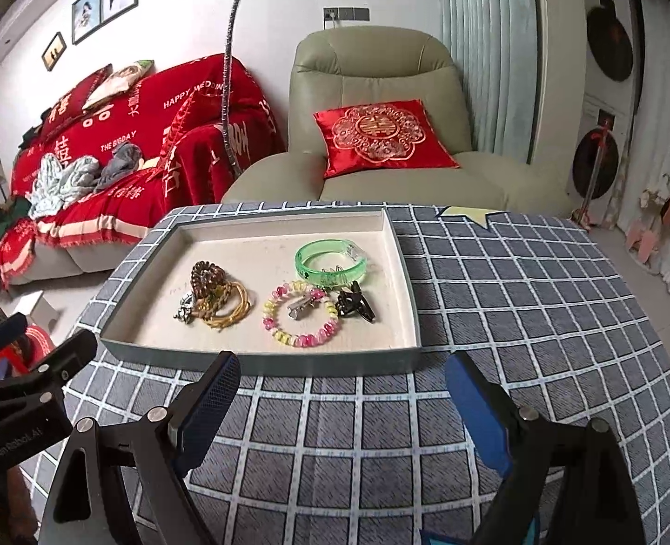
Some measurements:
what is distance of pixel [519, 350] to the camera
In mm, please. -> 210 mm
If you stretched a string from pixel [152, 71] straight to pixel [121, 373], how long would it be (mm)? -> 1943 mm
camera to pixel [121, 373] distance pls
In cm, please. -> 20.9 cm
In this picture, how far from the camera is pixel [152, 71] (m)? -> 1.195 m
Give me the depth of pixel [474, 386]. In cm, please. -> 8.3 cm
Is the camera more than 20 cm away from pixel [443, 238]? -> yes
